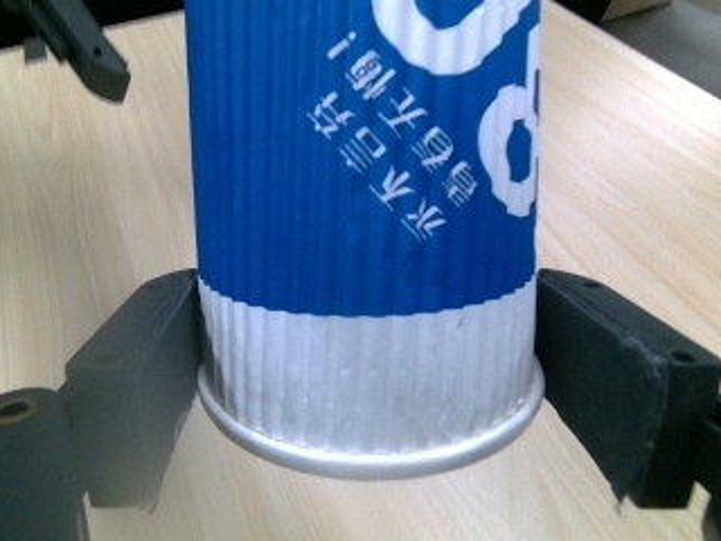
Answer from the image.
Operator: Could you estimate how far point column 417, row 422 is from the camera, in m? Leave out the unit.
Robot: 0.073
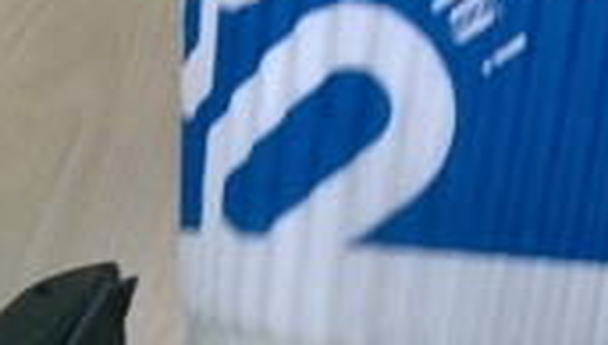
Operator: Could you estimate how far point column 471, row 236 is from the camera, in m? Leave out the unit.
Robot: 0.074
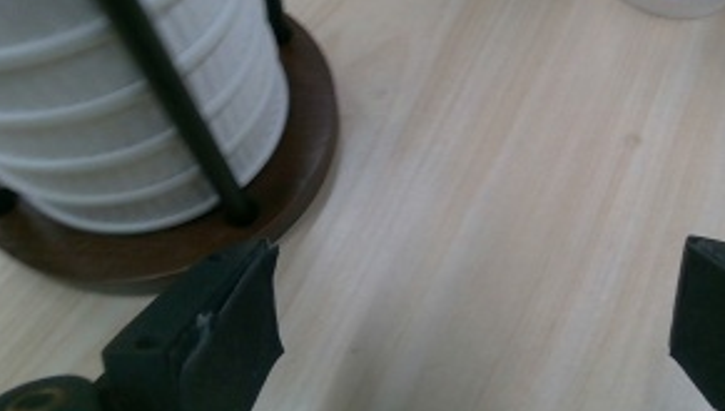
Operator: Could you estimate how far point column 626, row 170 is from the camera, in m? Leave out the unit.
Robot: 0.165
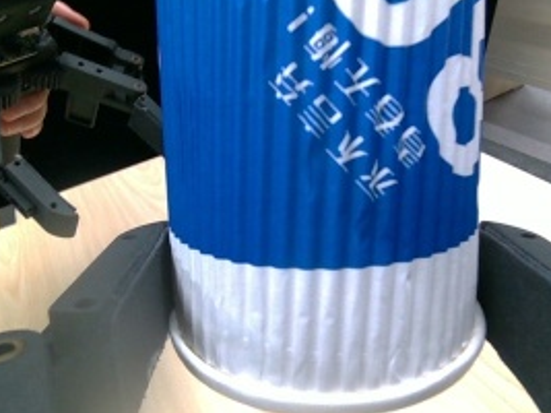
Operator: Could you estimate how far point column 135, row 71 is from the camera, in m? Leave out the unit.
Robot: 0.283
